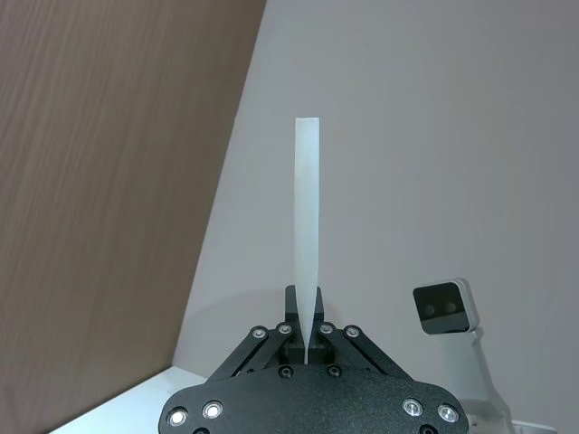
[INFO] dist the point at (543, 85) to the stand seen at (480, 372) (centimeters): 59.6
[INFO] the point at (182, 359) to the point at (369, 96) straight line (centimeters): 69.1
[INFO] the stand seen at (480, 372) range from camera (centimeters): 28.3
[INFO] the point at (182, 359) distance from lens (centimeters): 78.3
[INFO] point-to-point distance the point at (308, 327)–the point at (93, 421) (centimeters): 53.8
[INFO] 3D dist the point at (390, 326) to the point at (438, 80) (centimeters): 48.7
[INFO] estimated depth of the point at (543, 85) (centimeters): 63.9
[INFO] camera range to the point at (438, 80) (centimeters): 68.8
